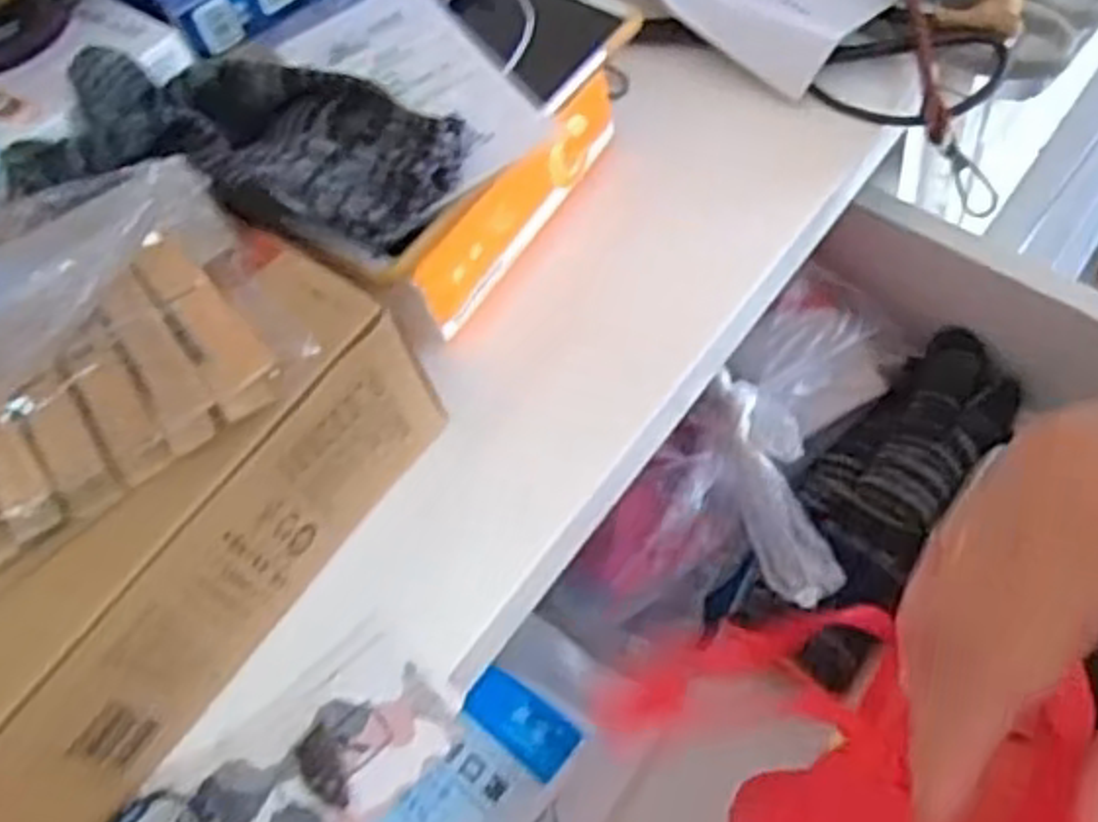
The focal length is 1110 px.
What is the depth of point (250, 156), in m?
0.355
